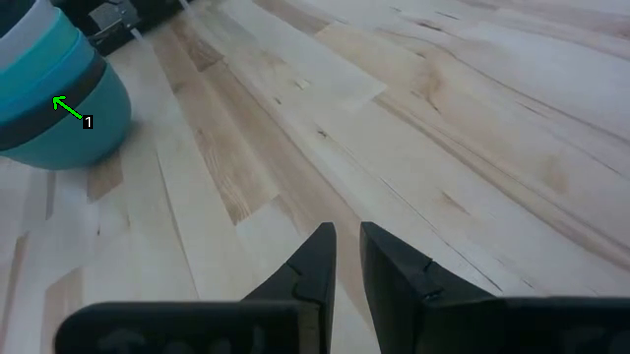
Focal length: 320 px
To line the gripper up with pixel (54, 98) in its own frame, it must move 2 cm up.
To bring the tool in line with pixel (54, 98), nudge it left.
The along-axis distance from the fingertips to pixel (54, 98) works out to 21 cm.
